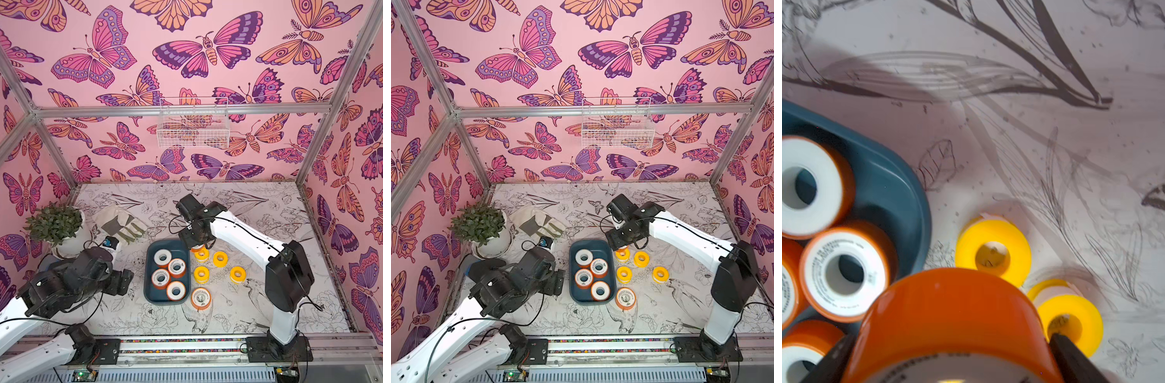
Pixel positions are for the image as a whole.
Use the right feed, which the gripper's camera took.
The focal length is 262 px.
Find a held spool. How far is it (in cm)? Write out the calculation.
Position in the image: (949, 308)
Edge pixels: (851, 354), (1052, 354)
Apparent span = 1052 - 851 = 201 px
Physical span ≈ 5.0 cm
Distance from the camera = focal length · physical span / apparent span = 262 · 5.0 / 201 = 6.5 cm
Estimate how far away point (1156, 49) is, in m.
0.20
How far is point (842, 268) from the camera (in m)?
0.20
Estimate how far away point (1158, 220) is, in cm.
21.6
